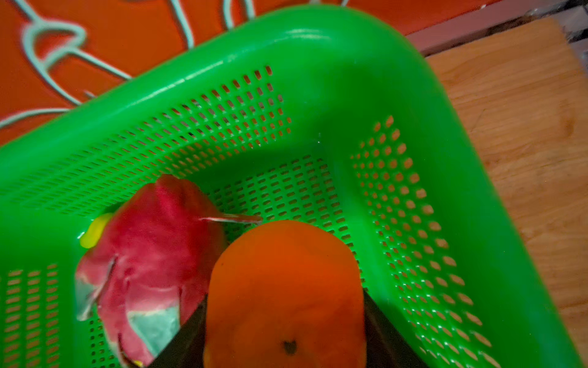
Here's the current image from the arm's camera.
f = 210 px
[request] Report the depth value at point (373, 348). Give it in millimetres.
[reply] about 72 millimetres
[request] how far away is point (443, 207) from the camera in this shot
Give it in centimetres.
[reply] about 8.8 centimetres
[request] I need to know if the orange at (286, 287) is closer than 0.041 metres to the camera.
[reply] nope
